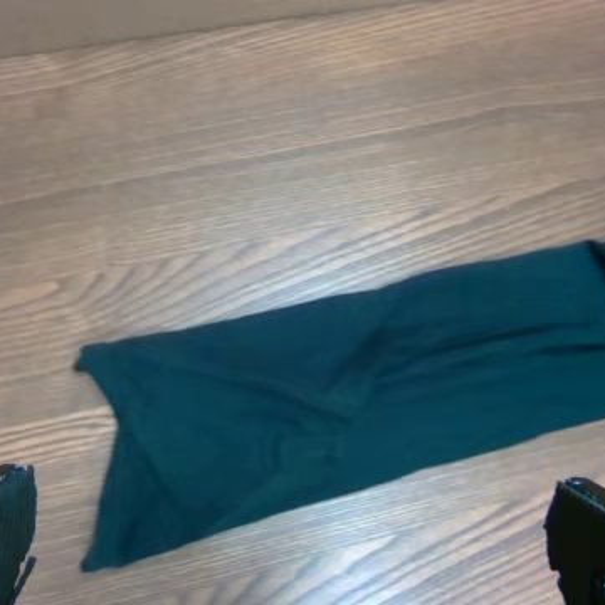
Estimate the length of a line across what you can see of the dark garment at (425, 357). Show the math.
True size: about 16.9 cm
Opposite edges: (407, 279), (450, 461)
Size in pixels = sqrt((450 - 407)^2 + (461 - 279)^2) = 187 px
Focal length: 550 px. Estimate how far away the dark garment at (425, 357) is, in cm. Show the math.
Distance from the camera = focal length * true size / size in pixels = 550 * 16.9 / 187 = 49.7 cm
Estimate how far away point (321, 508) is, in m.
0.461
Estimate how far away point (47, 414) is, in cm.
46.3
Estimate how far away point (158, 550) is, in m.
0.434
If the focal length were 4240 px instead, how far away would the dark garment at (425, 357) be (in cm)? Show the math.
Distance from the camera = focal length * true size / size in pixels = 4240 * 16.9 / 187 = 383.2 cm
